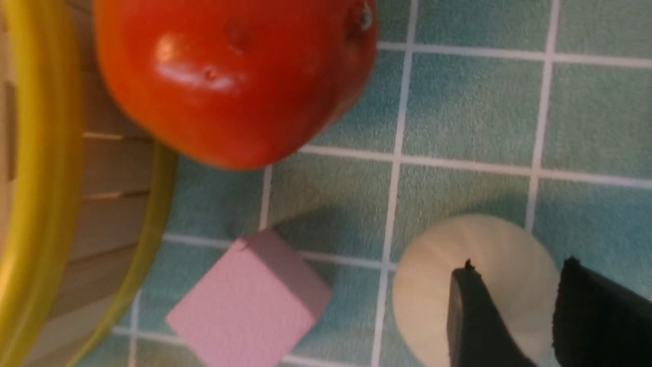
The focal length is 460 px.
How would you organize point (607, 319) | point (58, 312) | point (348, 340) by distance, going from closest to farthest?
point (607, 319)
point (58, 312)
point (348, 340)

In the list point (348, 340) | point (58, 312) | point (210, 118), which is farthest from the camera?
point (348, 340)

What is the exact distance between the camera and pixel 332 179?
0.173 metres

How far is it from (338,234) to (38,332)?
3.88 inches

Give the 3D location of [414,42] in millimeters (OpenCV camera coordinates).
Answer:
(28, -54, 167)

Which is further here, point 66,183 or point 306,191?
point 306,191

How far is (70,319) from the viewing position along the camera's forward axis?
0.512ft

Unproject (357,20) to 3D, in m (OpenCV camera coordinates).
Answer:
(0.006, -0.045, 0.122)

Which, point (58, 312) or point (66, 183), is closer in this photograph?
point (66, 183)

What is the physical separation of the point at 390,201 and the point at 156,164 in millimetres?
88

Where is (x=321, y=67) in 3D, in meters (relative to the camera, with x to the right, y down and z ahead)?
(-0.004, -0.031, 0.114)

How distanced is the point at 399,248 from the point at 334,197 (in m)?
0.031

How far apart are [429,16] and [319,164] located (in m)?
0.066

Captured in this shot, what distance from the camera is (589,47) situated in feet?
0.518

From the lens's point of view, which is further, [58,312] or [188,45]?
[58,312]

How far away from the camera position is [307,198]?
175mm

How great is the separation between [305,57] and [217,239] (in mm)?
96

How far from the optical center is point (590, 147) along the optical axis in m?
0.159

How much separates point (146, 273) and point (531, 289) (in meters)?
0.142

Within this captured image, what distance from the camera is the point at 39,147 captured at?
0.388 ft

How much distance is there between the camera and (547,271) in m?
0.140

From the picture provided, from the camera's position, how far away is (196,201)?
7.17 inches

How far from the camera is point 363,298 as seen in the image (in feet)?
0.568
